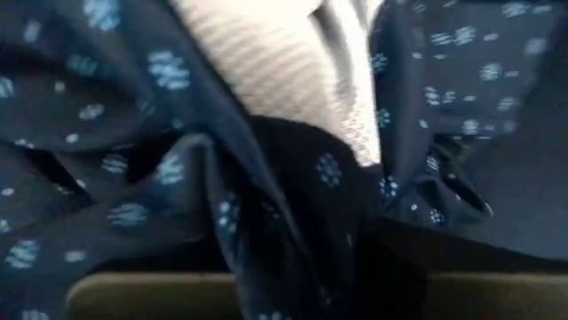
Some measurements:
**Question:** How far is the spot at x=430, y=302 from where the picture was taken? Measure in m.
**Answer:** Approximately 0.037 metres

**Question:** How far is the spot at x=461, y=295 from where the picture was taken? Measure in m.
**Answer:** Approximately 0.036 metres

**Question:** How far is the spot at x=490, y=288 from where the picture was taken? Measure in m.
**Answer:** Approximately 0.036 metres

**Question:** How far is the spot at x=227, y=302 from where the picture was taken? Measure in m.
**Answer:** Approximately 0.039 metres

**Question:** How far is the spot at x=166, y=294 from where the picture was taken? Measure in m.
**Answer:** Approximately 0.039 metres

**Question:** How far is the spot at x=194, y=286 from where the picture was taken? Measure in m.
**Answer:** Approximately 0.039 metres

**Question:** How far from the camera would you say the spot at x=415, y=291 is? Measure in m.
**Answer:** Approximately 0.037 metres

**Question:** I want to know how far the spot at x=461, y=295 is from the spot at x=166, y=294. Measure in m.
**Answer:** Approximately 0.039 metres

